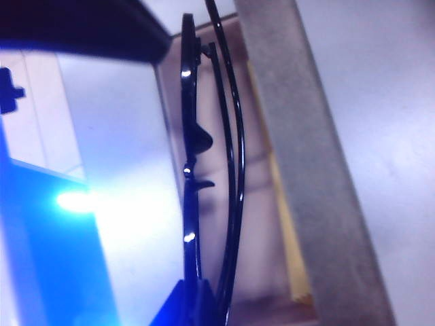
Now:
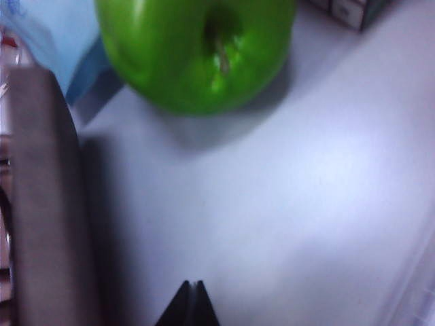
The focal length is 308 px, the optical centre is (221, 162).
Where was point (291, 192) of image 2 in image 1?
out of view
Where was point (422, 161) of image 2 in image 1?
out of view
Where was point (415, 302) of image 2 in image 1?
out of view
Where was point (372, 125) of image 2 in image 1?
out of view
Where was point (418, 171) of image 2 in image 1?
out of view
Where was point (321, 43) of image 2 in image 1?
out of view
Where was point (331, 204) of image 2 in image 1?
out of view
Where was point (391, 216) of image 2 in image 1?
out of view
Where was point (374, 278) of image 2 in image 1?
out of view
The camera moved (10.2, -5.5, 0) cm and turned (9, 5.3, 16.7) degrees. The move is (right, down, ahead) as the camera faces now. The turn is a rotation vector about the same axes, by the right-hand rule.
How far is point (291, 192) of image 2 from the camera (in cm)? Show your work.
Match in image 1: out of view, so can't triangulate
Depth by eye ≈ 14.3 cm
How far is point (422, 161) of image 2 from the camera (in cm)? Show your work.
Match in image 1: out of view, so can't triangulate
Depth by eye ≈ 13.1 cm
